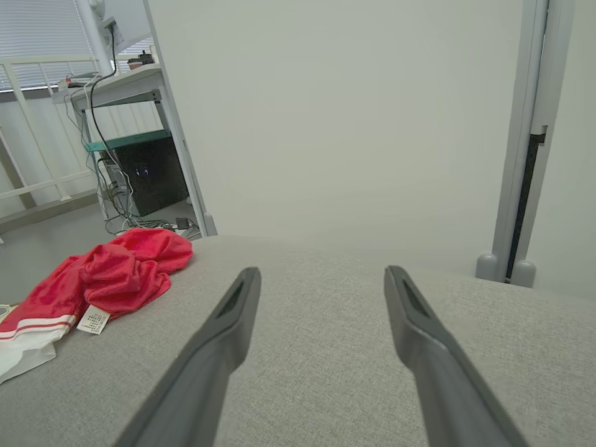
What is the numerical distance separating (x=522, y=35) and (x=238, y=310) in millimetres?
649

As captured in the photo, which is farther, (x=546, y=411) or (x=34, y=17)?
(x=34, y=17)

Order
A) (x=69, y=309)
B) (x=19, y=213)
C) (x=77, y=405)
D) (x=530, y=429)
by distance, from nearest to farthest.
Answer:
(x=530, y=429) < (x=77, y=405) < (x=69, y=309) < (x=19, y=213)

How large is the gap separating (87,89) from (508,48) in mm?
1685

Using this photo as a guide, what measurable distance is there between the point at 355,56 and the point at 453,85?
216 millimetres

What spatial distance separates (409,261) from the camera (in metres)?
0.742

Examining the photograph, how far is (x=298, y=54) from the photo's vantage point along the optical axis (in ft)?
2.453

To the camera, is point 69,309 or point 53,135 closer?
point 69,309

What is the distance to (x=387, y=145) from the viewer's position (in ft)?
2.255

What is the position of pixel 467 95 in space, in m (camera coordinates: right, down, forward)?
(0.314, -0.239, 0.563)

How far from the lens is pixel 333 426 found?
200 millimetres

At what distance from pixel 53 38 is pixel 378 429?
11.230 feet

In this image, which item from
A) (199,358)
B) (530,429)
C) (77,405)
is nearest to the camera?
(199,358)

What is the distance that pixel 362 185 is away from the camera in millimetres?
757

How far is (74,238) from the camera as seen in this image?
1.921m

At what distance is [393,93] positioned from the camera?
25.35 inches

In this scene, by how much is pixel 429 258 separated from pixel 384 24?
50.6 centimetres

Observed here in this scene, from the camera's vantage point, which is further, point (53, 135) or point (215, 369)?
point (53, 135)

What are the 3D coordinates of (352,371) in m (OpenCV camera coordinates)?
(0.045, 0.122, 0.240)

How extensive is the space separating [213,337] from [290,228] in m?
0.882

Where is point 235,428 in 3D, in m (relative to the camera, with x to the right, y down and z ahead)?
(-0.046, 0.149, 0.212)

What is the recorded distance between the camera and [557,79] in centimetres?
47.3

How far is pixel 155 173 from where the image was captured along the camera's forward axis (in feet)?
6.926
